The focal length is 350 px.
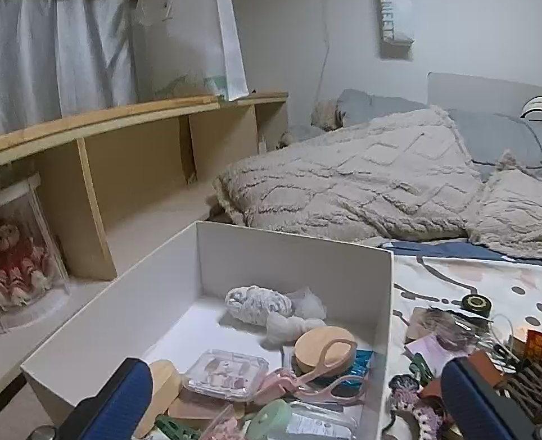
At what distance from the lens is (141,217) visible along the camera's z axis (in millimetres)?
874

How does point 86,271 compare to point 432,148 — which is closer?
point 86,271

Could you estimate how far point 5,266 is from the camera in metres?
0.44

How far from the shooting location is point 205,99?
0.79 m

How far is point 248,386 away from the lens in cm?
30.1

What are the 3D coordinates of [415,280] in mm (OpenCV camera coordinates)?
(238, 96, 531)

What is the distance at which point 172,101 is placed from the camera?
67.4cm

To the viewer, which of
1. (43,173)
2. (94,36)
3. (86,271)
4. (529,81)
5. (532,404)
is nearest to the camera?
(532,404)

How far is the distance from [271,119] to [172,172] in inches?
20.46

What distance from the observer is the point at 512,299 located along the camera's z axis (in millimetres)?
440

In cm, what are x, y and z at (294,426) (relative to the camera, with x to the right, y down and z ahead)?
(2.0, 18.7, 27.3)

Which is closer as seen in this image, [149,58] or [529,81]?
[149,58]

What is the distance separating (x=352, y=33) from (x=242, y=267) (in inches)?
44.17

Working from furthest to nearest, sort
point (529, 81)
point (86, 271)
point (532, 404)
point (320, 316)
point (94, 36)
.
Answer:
point (529, 81)
point (94, 36)
point (86, 271)
point (320, 316)
point (532, 404)

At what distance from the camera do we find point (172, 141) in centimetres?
108.6

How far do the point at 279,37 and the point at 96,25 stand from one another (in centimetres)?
75.0

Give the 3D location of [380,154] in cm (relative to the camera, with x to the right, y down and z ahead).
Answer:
(25.7, -15.9, 78.4)

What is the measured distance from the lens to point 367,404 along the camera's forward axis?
0.27 metres

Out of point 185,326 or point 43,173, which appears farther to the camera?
point 43,173

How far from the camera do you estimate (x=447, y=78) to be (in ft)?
3.62

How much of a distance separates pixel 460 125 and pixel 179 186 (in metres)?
0.91

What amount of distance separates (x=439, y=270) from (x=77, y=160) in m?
0.62

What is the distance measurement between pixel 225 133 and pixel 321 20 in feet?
2.01
